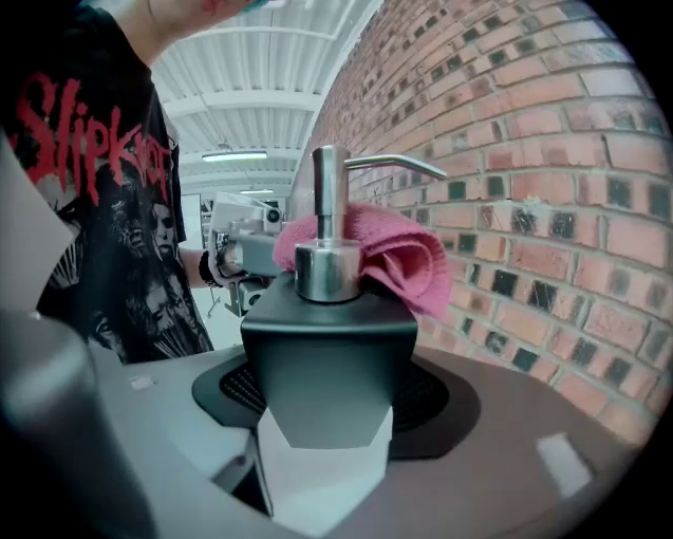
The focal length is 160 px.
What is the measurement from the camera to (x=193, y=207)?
1.61 metres

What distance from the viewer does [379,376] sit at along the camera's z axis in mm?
68

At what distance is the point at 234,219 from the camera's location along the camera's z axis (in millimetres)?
165

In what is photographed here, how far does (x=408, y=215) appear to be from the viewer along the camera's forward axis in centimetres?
45.7

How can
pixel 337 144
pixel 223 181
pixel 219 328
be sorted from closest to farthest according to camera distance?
pixel 337 144
pixel 219 328
pixel 223 181

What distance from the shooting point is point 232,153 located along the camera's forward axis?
2.00 metres

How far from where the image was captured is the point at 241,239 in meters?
0.13

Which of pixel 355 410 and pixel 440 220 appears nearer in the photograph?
pixel 355 410

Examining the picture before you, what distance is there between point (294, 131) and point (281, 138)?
0.37 meters

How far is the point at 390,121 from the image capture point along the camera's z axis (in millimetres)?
435

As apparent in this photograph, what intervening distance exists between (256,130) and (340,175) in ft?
10.32

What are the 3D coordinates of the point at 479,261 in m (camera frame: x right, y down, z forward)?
(0.303, -0.014, 0.272)

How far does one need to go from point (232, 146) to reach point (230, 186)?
2.26m

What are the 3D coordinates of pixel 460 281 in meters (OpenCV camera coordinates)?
(0.290, 0.031, 0.320)

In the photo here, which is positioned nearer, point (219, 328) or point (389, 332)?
point (389, 332)

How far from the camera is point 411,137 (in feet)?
1.23

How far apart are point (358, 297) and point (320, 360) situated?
1.39 inches

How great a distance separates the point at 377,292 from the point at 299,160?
3.48m

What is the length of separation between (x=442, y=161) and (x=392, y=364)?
46.5 cm

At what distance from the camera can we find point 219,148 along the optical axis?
2190 mm

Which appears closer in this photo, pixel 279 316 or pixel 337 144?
pixel 279 316

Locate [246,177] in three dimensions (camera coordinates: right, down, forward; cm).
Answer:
(-251.5, -256.3, 371.2)

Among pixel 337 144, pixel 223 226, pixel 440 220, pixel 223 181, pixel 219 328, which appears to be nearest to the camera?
pixel 223 226
